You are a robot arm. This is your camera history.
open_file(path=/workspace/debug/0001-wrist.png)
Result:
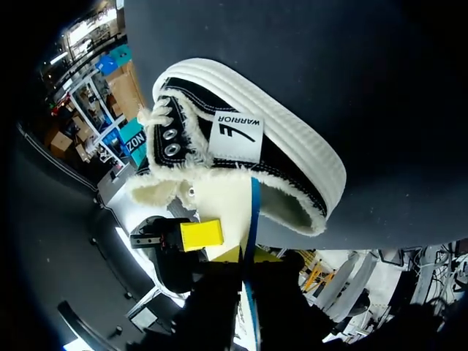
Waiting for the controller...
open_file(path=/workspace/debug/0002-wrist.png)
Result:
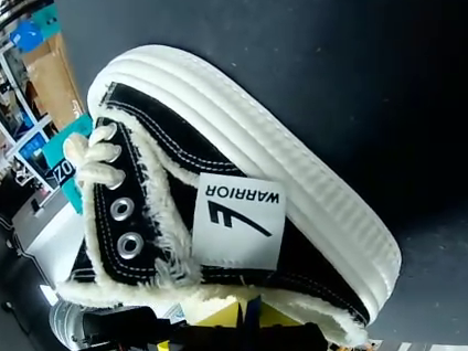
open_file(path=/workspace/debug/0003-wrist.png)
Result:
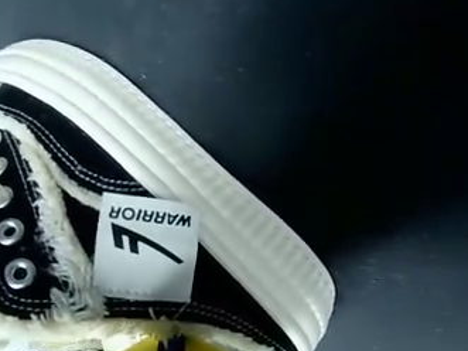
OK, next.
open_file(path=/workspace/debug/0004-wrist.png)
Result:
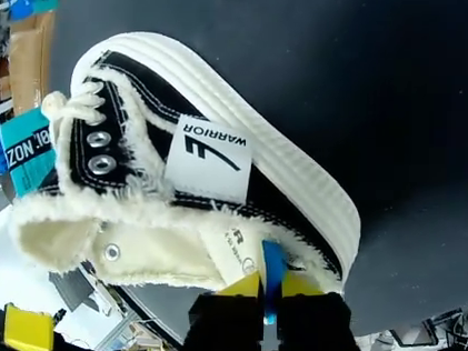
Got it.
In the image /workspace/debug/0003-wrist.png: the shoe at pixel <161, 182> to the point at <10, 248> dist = 6.1 centimeters
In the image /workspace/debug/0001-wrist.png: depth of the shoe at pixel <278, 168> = 9.6 centimeters
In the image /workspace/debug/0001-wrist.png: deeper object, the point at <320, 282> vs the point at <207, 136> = the point at <320, 282>
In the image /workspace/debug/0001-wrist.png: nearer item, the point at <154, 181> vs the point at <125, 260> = the point at <154, 181>
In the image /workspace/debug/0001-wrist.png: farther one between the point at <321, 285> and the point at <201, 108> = the point at <321, 285>
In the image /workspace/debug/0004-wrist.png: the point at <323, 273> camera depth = 8.6 centimeters
